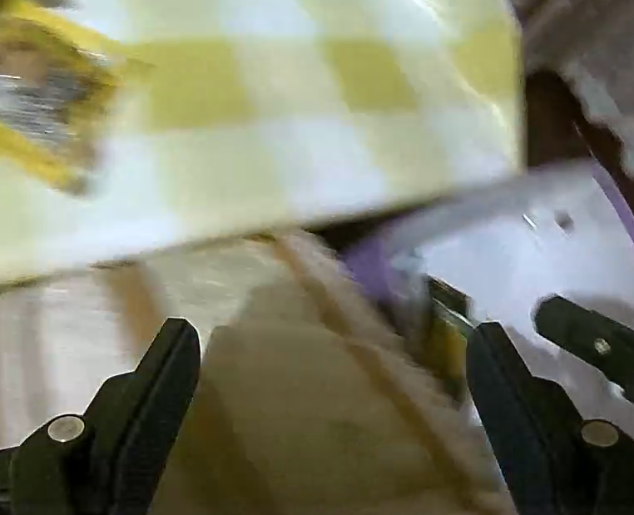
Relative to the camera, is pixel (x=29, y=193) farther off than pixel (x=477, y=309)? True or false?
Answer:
false
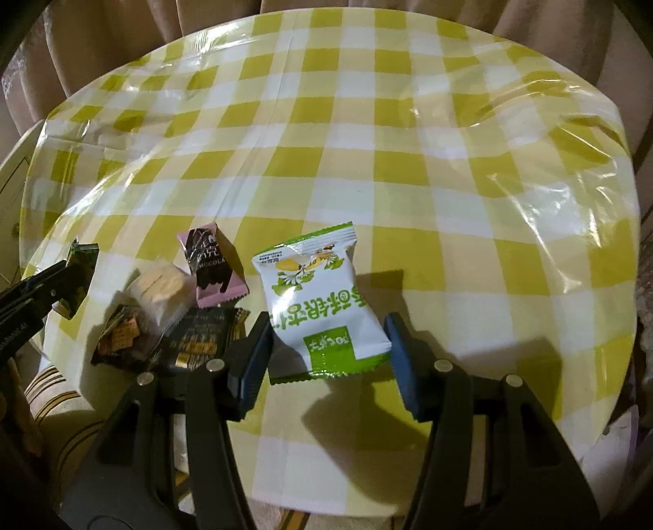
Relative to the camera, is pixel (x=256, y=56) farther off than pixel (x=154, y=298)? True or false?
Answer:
true
